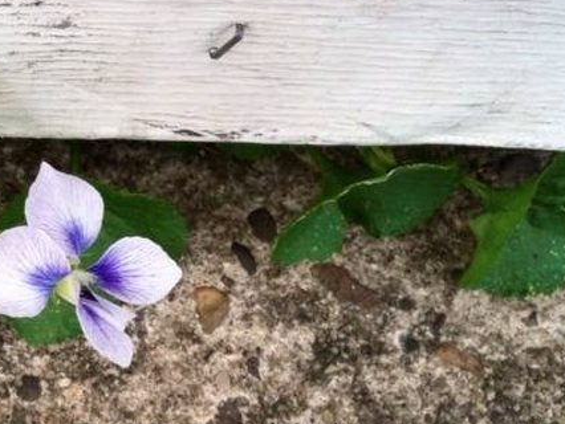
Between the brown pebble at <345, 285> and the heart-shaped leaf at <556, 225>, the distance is 3.5 cm.
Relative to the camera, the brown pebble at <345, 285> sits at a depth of 30.3 cm.
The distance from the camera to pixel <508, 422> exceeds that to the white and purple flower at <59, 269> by 3.9 cm.
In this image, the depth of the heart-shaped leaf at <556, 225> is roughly 29.7 cm.
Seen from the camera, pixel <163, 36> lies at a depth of 26.6 cm.
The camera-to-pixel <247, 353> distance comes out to 30.0 cm.
